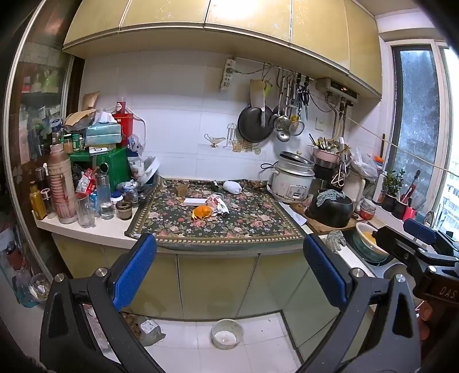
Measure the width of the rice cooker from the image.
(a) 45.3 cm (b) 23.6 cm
b
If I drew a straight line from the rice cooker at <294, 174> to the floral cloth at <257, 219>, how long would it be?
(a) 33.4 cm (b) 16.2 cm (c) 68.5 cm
a
